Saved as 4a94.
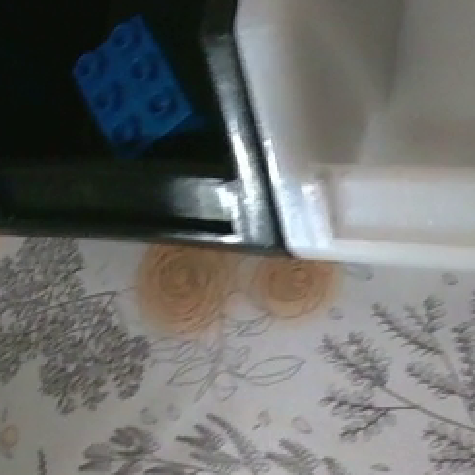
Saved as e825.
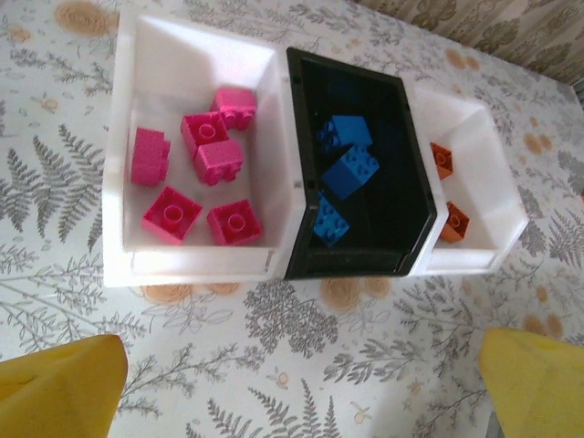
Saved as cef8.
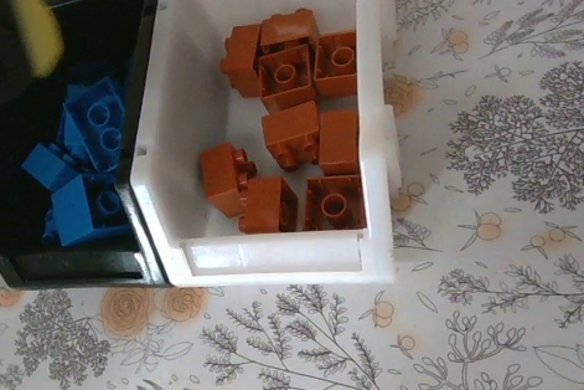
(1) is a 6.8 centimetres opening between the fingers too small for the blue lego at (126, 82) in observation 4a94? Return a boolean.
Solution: false
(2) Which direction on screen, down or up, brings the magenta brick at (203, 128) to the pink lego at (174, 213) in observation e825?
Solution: down
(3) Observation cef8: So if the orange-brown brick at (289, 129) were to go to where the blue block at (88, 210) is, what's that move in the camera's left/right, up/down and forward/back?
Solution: 11 centimetres left, then 4 centimetres down, then 0 centimetres back
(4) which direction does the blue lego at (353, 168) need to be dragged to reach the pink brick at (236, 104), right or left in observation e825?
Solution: left
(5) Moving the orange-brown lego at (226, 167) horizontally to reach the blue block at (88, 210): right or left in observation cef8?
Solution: left
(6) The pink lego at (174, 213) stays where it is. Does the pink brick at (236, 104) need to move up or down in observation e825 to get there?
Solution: down
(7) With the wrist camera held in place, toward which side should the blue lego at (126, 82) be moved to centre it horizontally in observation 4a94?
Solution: right
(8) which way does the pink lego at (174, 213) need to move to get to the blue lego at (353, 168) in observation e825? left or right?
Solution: right
